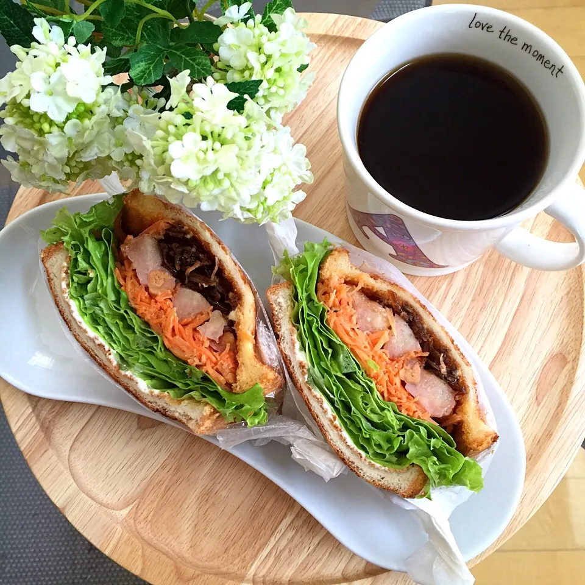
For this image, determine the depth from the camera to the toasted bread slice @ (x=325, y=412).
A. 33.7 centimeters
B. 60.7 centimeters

A.

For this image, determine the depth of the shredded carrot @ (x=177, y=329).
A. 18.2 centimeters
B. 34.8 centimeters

B.

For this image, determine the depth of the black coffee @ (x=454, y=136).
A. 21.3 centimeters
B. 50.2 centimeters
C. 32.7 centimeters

C.

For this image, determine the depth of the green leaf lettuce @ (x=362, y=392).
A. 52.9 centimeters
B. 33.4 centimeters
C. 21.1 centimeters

B.

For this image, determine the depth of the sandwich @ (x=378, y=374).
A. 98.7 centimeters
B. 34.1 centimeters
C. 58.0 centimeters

B.

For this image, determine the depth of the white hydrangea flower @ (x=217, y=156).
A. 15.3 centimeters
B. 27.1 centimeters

B.

